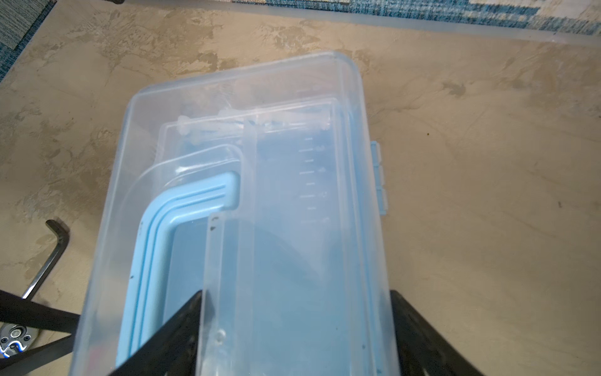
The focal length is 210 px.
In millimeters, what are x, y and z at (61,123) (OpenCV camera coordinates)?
(-367, -90, 329)

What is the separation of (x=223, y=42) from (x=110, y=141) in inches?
8.17

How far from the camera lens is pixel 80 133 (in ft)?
1.03

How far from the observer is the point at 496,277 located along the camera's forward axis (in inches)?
6.87

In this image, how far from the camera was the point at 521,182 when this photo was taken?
18.9 cm

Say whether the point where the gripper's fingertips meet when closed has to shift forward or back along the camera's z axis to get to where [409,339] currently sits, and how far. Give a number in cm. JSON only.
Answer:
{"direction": "back", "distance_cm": 2.1}

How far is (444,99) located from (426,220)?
0.12m

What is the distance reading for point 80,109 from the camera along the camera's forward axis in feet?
1.08

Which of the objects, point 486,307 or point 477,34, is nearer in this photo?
point 486,307

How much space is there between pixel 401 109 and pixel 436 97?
1.46 inches

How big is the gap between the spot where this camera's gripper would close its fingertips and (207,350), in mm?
93

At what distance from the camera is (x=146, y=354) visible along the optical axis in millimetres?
61

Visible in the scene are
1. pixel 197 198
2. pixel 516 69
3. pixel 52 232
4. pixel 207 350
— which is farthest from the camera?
pixel 52 232

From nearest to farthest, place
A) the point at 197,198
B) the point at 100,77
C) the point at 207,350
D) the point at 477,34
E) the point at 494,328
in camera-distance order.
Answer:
the point at 197,198 < the point at 207,350 < the point at 494,328 < the point at 477,34 < the point at 100,77

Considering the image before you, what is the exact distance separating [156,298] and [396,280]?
179 mm

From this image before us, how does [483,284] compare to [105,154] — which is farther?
[105,154]

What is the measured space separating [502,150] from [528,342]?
149 mm

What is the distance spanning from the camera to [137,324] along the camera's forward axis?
0.312ft

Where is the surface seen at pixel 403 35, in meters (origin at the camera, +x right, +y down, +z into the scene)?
(0.128, -0.168, 0.253)

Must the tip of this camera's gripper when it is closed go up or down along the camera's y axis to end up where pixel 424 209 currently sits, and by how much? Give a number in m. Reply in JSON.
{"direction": "up", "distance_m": 0.030}

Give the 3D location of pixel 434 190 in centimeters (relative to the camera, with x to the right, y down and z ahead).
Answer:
(13.0, 0.4, 20.1)

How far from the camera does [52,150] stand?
31.6cm

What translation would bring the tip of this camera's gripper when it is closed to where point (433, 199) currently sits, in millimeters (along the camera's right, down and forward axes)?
(129, -38, 105)

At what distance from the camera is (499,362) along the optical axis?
0.526 ft

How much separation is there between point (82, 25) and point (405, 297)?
25.39 inches

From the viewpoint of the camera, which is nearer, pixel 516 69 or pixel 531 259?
pixel 531 259

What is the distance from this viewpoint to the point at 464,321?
0.17 meters
